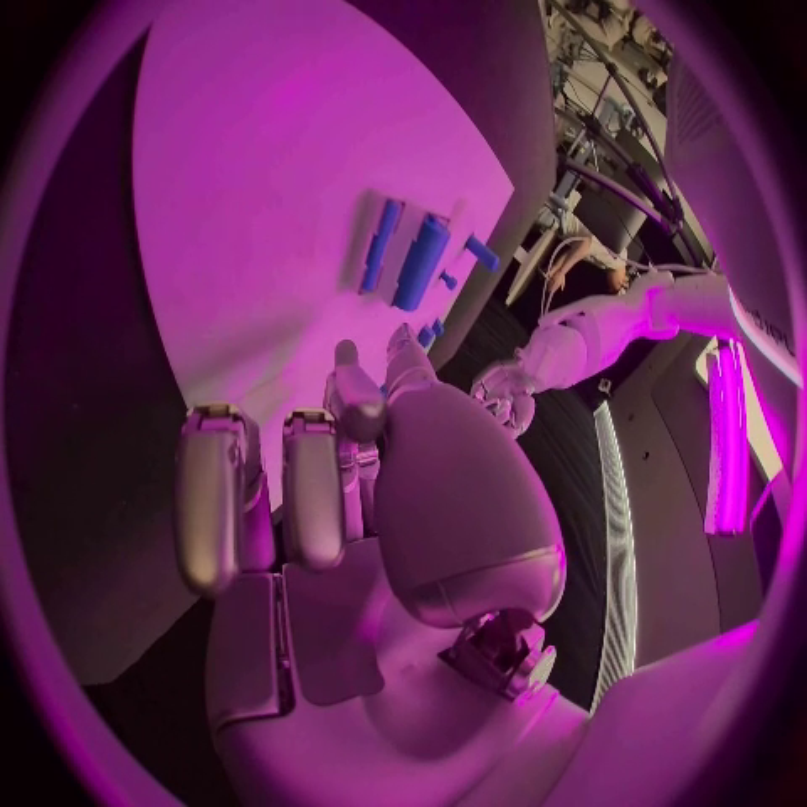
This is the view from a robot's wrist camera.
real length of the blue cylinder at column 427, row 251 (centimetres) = 6.1
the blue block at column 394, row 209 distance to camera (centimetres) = 11.1
